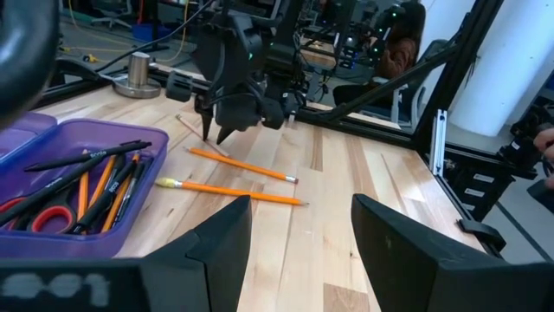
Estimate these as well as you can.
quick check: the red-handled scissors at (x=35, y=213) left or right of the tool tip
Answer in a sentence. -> Pretty sure it's left.
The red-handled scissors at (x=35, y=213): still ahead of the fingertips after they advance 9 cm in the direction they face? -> Yes.
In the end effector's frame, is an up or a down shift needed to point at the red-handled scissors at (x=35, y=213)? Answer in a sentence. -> The gripper should go down.
